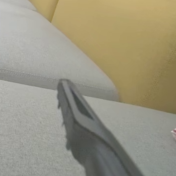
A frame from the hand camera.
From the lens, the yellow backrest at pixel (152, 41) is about 85.8 cm away.
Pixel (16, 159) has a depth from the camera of 32.0 cm.
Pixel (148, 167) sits 43.7 cm from the camera.
